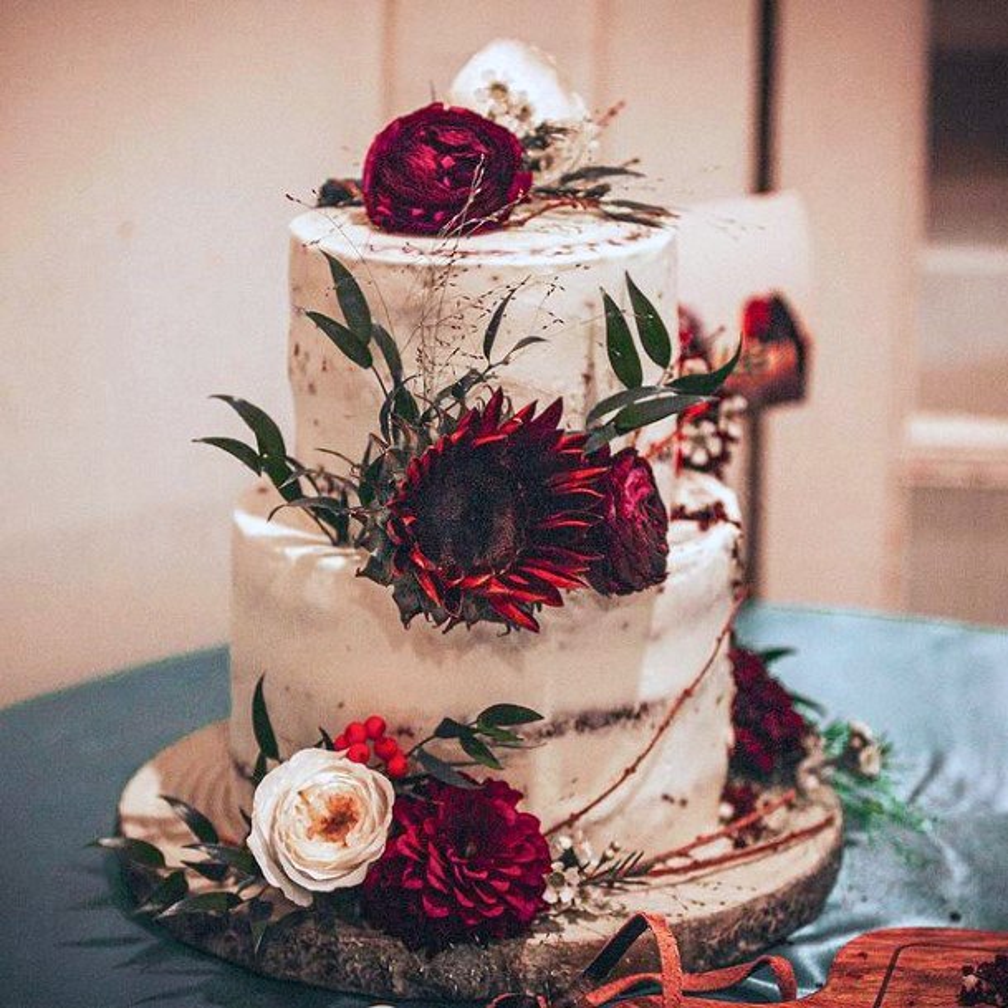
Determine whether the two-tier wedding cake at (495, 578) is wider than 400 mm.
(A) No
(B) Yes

(A)

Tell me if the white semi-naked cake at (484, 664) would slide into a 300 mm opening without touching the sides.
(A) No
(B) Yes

(B)

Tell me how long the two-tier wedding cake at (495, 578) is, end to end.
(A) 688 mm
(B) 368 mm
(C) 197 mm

(B)

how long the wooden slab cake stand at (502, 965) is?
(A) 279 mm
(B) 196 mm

(A)

